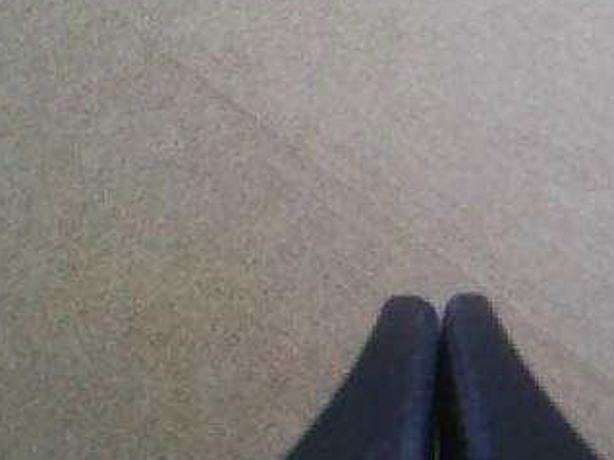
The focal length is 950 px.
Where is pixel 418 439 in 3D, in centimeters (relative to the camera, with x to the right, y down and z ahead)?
(1.0, 1.9, 8.8)

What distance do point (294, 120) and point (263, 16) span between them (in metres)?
0.030

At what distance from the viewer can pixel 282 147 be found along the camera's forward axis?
0.777 feet

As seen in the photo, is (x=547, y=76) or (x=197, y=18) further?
(x=197, y=18)

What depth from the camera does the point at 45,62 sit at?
0.268 m

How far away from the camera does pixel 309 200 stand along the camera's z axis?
232 millimetres

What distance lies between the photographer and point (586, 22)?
21.5 centimetres

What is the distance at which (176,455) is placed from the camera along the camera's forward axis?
231 millimetres

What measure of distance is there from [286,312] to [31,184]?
0.260 ft

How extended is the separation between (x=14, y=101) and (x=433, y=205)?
12.3 centimetres

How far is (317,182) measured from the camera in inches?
9.14

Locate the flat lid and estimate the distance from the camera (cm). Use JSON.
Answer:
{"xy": [445, 43], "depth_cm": 22.6}

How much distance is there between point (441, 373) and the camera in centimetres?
10.0

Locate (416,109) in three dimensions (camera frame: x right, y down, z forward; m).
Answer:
(0.026, -0.029, 0.226)

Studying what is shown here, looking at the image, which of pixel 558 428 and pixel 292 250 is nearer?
pixel 558 428

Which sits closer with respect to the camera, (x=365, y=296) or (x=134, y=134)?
(x=365, y=296)

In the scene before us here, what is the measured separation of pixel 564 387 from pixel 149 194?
11.4 cm

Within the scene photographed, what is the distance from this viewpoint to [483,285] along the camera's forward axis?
213 millimetres
